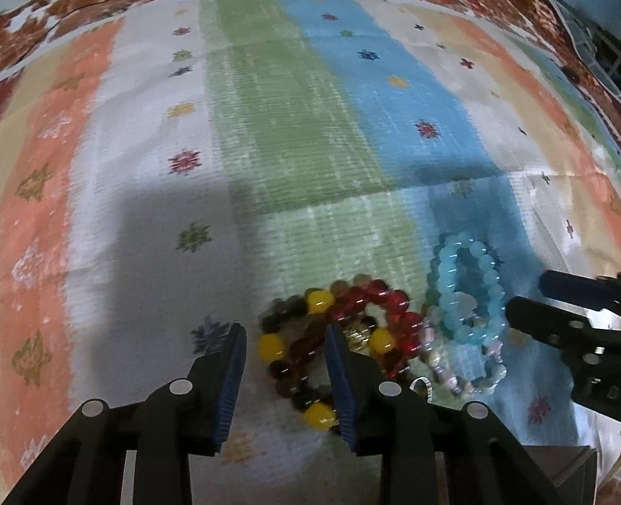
Query: Work out how far the spot at (286, 191) is from the spot at (433, 189). Give it in cm. Number only.
Result: 10.6
Query: Depth to the spot at (327, 131), please. Give it in cm. Number only.
Result: 20.8
Query: How far does the camera sit from the spot at (218, 210)? Give it in cm. Number only.
Result: 17.2
Query: Tell me which of the spot at (166, 92) and the spot at (478, 335) is more distant from the lens.
Result: spot at (166, 92)
Query: Calculate the distance from the spot at (478, 335) to the spot at (166, 92). Give it in cm. Number only.
Result: 30.1
Query: Depth reading at the spot at (32, 191)? Give it in cm. Number only.
Result: 15.8
Query: Estimate depth: the spot at (286, 191). Give it in cm. Number only.
Result: 18.3
